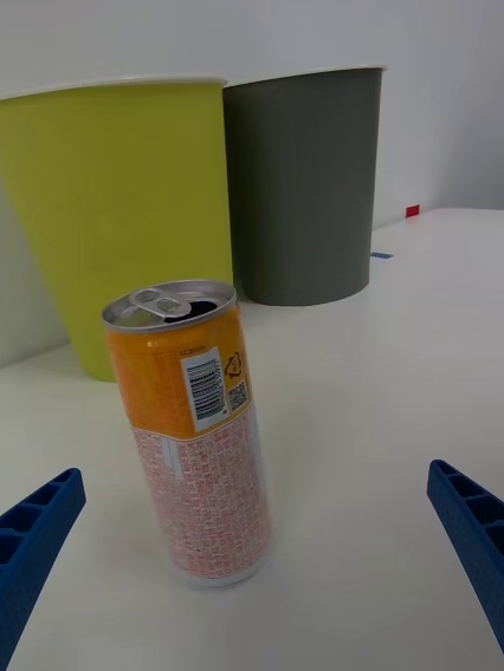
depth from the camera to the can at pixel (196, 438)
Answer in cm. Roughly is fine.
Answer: 17 centimetres.
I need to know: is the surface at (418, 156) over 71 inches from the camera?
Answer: No.
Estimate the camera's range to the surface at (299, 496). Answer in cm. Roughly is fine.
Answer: 26 centimetres.
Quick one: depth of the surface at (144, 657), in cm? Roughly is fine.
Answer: 19 centimetres.
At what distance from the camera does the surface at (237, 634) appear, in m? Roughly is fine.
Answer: 0.19 metres.
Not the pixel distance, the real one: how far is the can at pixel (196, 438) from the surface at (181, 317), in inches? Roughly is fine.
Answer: 2 inches.
